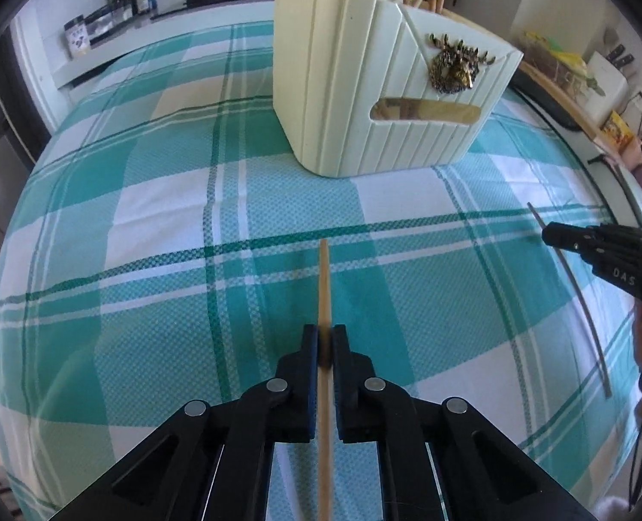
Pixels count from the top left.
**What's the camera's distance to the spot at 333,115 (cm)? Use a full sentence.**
The picture puts the spot at 333,115 at a depth of 13.1 cm.

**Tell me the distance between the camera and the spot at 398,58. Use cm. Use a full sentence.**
Measured from the camera, the spot at 398,58 is 9.8 cm away.

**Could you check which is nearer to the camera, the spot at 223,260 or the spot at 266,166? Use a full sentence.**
Comparing the spot at 223,260 and the spot at 266,166, the smaller distance from the camera belongs to the spot at 223,260.

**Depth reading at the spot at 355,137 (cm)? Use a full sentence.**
The distance from the camera to the spot at 355,137 is 14.5 cm.

